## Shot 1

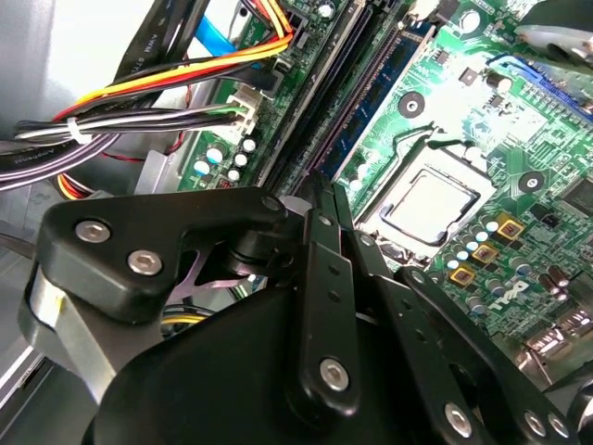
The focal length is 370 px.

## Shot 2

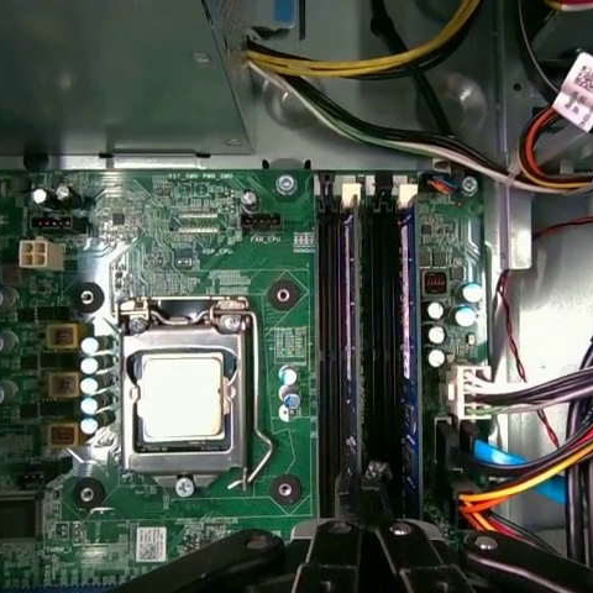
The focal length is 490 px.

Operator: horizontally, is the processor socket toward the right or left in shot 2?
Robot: left
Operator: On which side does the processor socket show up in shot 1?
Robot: right
